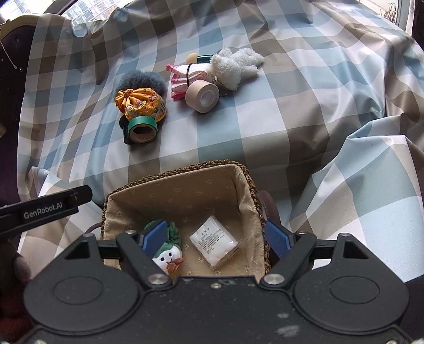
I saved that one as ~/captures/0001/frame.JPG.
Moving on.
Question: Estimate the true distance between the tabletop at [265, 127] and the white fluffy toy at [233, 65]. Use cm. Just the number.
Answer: 11.7

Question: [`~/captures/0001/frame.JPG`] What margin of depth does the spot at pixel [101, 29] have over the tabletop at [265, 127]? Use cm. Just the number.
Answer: 16.4

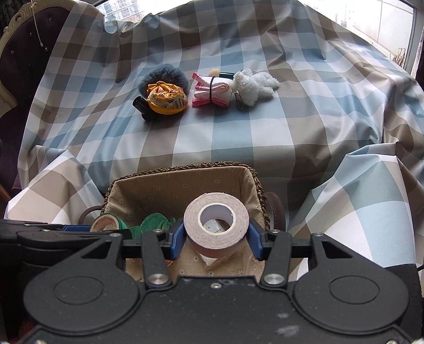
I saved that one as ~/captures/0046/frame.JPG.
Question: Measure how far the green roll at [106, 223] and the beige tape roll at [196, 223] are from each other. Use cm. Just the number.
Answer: 13.7

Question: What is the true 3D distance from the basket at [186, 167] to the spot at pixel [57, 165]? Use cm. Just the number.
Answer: 22.8

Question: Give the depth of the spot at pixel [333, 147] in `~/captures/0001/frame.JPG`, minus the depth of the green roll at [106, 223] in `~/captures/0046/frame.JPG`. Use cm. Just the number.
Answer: 4.0

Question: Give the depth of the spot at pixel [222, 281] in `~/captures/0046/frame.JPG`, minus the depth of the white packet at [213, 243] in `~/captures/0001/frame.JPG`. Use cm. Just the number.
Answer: -21.0

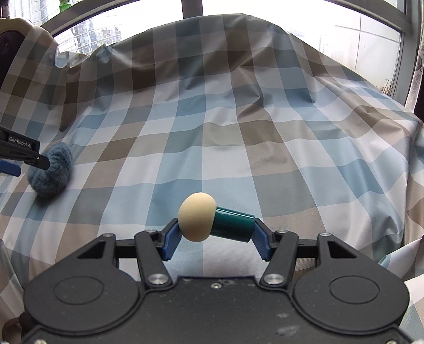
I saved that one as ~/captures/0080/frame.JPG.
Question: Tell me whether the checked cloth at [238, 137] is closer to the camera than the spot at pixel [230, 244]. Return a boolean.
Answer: false

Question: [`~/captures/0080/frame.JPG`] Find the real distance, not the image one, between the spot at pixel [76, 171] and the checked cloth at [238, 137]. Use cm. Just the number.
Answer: 28.1

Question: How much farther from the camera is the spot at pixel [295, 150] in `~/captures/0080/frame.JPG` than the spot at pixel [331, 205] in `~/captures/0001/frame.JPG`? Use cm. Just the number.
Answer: 9.5

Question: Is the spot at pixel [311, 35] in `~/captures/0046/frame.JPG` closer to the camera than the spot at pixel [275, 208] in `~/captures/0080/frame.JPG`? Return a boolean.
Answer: false

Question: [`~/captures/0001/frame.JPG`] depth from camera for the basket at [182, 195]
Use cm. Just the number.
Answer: 29.3

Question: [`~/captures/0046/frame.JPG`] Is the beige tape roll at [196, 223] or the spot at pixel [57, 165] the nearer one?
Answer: beige tape roll at [196, 223]

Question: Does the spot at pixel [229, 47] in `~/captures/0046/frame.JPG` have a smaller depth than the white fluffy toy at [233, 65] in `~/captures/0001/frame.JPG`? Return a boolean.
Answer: false

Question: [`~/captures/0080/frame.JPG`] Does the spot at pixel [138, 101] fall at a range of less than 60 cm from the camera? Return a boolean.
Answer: true

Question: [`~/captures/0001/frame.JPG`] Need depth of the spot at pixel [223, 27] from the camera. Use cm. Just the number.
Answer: 41.6

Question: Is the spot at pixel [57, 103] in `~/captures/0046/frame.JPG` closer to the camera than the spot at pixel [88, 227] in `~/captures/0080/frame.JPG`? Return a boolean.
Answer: false

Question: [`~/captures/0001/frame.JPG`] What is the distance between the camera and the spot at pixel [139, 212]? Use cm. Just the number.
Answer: 32.0

